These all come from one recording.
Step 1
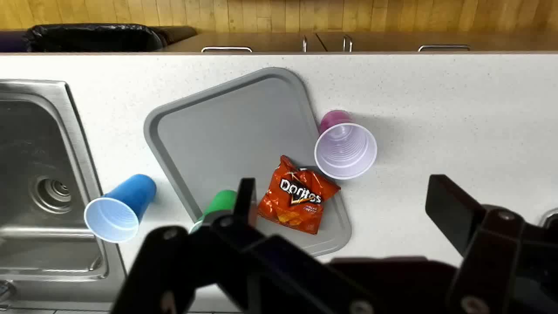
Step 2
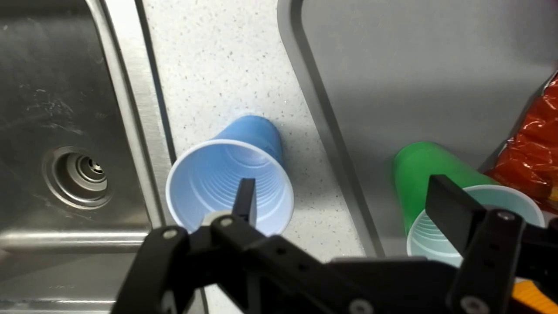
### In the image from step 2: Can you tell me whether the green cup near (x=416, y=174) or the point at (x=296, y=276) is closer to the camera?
point at (x=296, y=276)

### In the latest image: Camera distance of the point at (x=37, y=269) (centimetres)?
52.4

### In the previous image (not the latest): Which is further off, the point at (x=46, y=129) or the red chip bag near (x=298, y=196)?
point at (x=46, y=129)

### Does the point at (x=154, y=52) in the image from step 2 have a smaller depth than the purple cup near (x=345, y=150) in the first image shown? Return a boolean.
true

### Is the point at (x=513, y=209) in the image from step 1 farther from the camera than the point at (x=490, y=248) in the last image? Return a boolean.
true

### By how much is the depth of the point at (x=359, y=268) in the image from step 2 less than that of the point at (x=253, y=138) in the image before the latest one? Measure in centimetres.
50.2

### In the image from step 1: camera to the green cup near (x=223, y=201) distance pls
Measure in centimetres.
59.7

